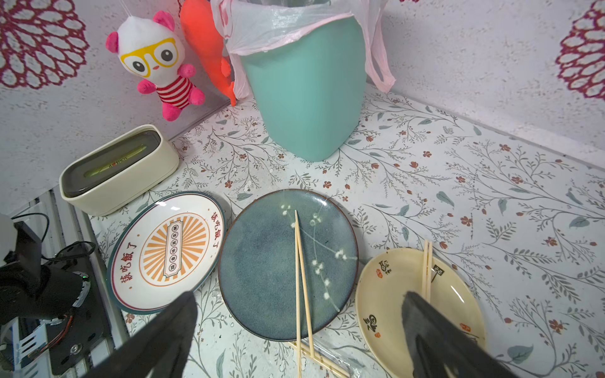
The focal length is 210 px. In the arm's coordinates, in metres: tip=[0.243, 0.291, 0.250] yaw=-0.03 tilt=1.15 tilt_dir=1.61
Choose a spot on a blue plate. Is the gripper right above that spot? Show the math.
Blue plate: pixel (262, 261)
Spot straight below the gripper: (327, 348)
Error right in the image ≈ -0.097 m
Error up in the image ≈ 0.104 m
Image right, in the arm's axes = (cos(yaw), sin(yaw)) = (cos(-0.03), sin(-0.03)) = (1.000, -0.030)
Image up, in the arm's axes = (-sin(yaw), cos(yaw)) = (0.030, 1.000)
Move = error right × image right + error up × image up = -0.097 × (1.000, -0.030) + 0.104 × (0.030, 1.000) = (-0.094, 0.107) m
Goal = tip + move = (0.243, 0.291) + (-0.094, 0.107) = (0.149, 0.398) m
Length of the move = √((-0.094)² + 0.107²) = 0.142 m
Lined up (within 0.02 m)? 0.142 ≥ 0.02, so no
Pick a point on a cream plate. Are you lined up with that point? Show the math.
Cream plate: pixel (392, 294)
Spot straight below the gripper: (327, 348)
Error right in the image ≈ 0.095 m
Error up in the image ≈ 0.057 m
Image right, in the arm's axes = (cos(yaw), sin(yaw)) = (cos(-0.03), sin(-0.03)) = (1.000, -0.030)
Image up, in the arm's axes = (-sin(yaw), cos(yaw)) = (0.030, 1.000)
Move = error right × image right + error up × image up = 0.095 × (1.000, -0.030) + 0.057 × (0.030, 1.000) = (0.097, 0.054) m
Goal = tip + move = (0.243, 0.291) + (0.097, 0.054) = (0.340, 0.345) m
Length of the move = √(0.097² + 0.054²) = 0.111 m
Lined up (within 0.02 m)? 0.111 ≥ 0.02, so no
